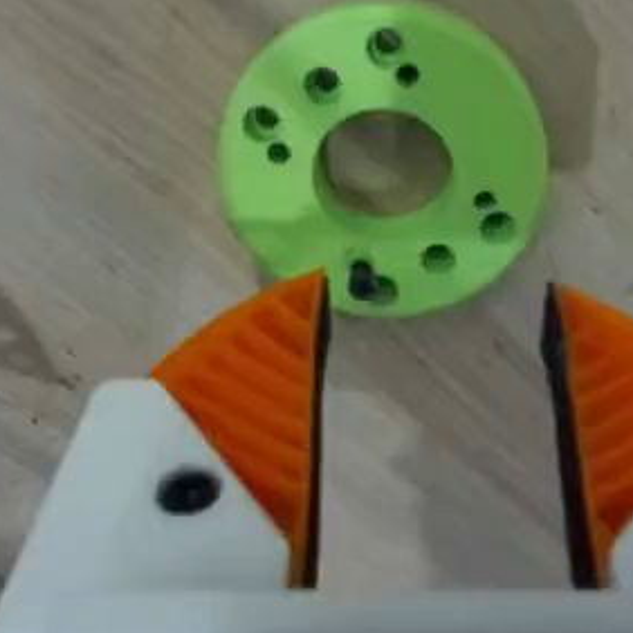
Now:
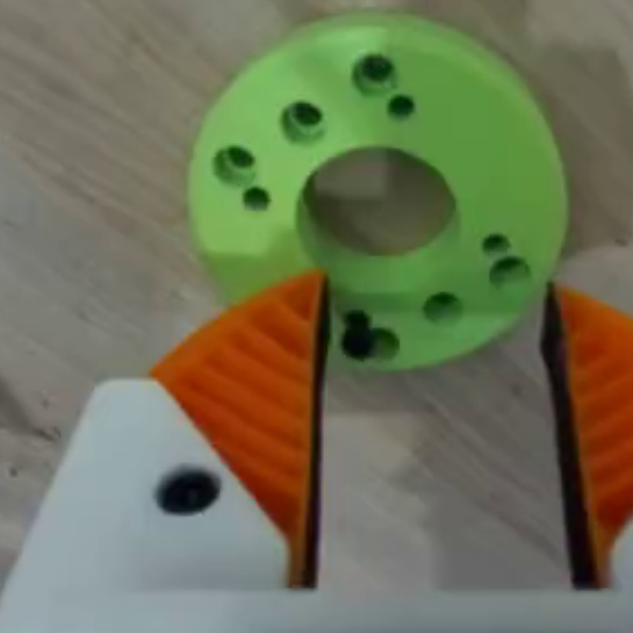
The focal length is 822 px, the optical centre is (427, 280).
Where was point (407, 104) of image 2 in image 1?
[412, 72]
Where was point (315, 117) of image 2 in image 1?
[332, 81]
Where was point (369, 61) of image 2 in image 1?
[381, 34]
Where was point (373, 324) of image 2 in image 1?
[376, 271]
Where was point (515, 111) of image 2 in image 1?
[504, 80]
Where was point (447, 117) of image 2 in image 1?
[448, 86]
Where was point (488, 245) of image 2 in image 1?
[479, 201]
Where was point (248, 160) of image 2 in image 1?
[271, 119]
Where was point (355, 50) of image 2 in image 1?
[370, 24]
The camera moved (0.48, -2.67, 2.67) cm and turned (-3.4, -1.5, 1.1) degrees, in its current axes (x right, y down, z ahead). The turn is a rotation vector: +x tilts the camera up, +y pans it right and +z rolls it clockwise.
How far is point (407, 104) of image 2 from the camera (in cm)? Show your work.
Match in image 1: (412, 72)
Lens distortion: small
Corrected for the turn = (412, 72) rotated by (3.4, 1.5, -1.1) degrees = (429, 19)
Shift in y = 19 - 104 = -85 px
Pixels from centre = 19 - 280 = -261 px
Depth = (focal length * move down - pixels from centre * move ahead) / shift = (822 * (-2.67) - (-261) * 2.67) / (-85) = (-2194.74 - (-696.87)) / (-85) = -1497.87 / (-85) = 17.6 cm
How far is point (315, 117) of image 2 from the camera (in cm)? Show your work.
Match in image 1: (332, 81)
Lens distortion: small
Corrected for the turn = (332, 81) rotated by (3.4, 1.5, -1.1) degrees = (348, 31)
Shift in y = 31 - 117 = -86 px
Pixels from centre = 31 - 280 = -249 px
Depth = (focal length * move down - pixels from centre * move ahead) / shift = (822 * (-2.67) - (-249) * 2.67) / (-86) = (-2194.74 - (-664.83)) / (-86) = -1529.91 / (-86) = 17.8 cm
